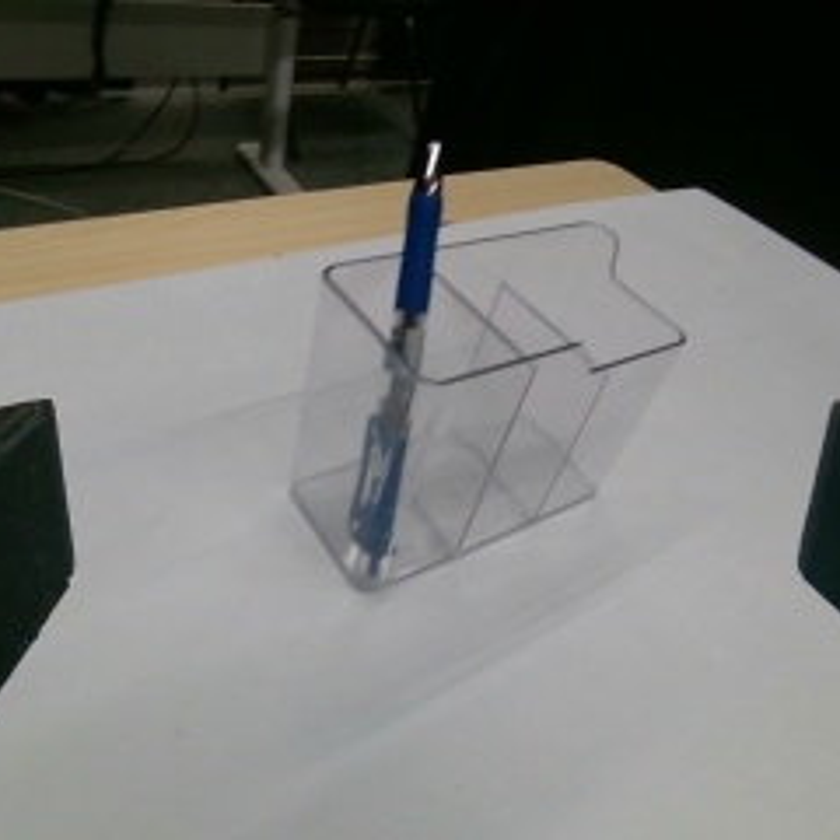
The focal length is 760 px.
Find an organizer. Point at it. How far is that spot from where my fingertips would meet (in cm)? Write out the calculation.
Where the fingertips would meet: pixel (449, 470), depth: about 11.4 cm
Organizer: pixel (463, 439), depth: about 23.2 cm
Ahead = object depth - fingertip depth = 23.2 - 11.4 = 11.8 cm
Right of the fingertips: about 1.4 cm
Down from the fingertips: about -0.2 cm
Distance = sqrt(ahead^2 + right^2 + down^2) = sqrt(11.8^2 + 1.4^2 + (-0.2)^2) = 11.9 cm
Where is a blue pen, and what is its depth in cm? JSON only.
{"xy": [386, 435], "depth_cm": 22.9}
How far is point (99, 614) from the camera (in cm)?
24.9
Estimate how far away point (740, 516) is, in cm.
33.8
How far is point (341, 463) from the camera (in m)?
0.26
